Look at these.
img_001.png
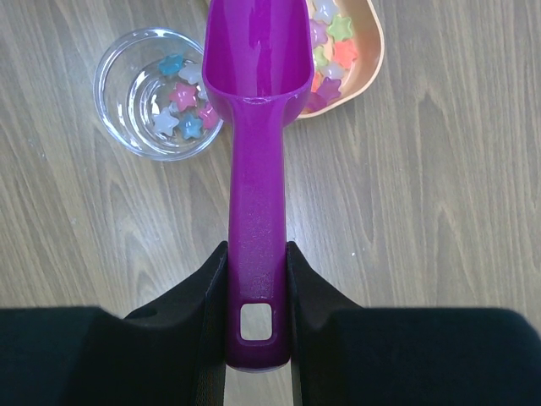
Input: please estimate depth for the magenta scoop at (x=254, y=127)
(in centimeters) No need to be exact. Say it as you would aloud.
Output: Fifteen centimetres
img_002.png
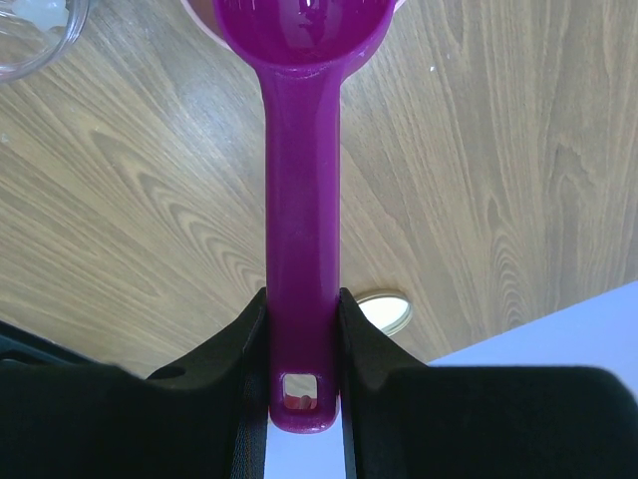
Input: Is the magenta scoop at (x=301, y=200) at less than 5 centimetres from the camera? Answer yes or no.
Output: No
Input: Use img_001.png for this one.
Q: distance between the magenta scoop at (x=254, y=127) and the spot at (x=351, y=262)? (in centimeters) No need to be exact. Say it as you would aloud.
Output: Twenty centimetres
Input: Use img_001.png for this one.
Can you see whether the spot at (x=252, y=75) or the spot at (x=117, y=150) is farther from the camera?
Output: The spot at (x=117, y=150)
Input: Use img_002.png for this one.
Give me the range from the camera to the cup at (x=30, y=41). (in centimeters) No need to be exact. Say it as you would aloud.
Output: Eighteen centimetres
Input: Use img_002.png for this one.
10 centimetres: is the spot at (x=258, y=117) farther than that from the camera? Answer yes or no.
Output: Yes
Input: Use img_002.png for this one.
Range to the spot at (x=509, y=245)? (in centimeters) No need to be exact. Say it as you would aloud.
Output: Thirty-nine centimetres
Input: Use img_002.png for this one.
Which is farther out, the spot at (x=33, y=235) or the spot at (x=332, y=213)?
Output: The spot at (x=33, y=235)
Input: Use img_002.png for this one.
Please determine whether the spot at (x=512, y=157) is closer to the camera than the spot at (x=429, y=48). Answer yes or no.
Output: No
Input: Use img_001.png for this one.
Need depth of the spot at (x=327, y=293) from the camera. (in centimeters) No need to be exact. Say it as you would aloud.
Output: Nine centimetres
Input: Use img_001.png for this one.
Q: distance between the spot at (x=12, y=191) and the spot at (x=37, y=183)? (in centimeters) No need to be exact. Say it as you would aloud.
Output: Two centimetres
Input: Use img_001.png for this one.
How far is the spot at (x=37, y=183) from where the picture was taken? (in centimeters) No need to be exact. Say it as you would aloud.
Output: Twenty-seven centimetres
